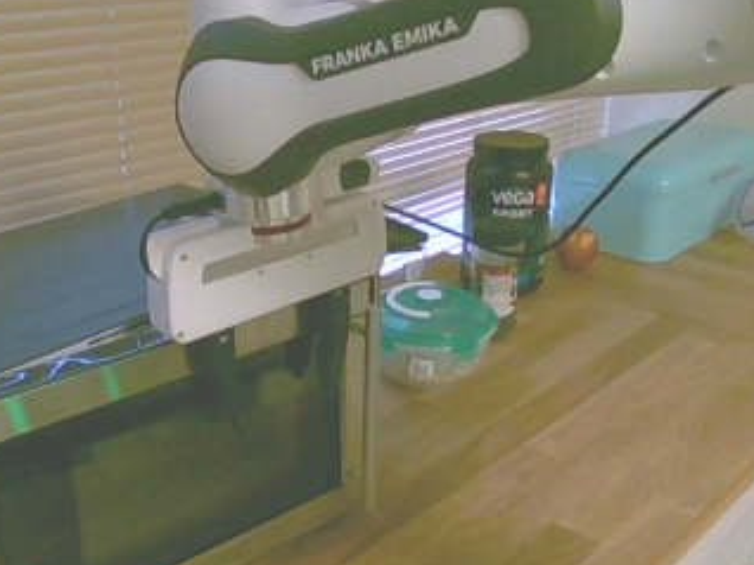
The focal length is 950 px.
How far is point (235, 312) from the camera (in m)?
0.686
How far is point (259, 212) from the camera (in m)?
0.653
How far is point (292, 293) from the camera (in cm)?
71.3
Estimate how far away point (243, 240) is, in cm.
67.1
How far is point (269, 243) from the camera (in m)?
0.688
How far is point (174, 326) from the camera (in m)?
0.659
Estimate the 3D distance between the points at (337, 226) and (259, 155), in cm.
21.9
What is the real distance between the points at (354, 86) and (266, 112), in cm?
5.3
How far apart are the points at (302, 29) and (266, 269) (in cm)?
24.0
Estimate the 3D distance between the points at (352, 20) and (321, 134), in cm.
5.9
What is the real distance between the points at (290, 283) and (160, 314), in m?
0.103
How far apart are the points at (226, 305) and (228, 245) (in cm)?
4.4
